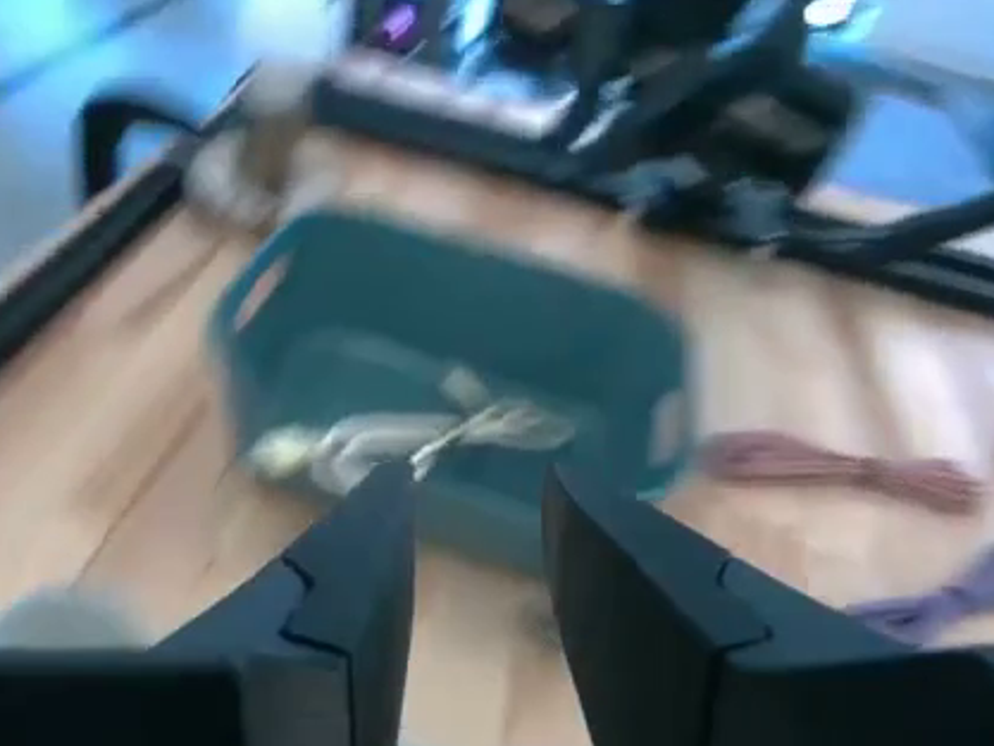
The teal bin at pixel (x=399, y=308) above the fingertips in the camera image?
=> yes
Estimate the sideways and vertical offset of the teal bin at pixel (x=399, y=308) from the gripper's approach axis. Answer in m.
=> left 0.019 / down 0.061
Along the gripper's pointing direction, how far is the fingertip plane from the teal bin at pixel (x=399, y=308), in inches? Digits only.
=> 12.5
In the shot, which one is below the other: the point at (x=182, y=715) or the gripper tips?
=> the point at (x=182, y=715)
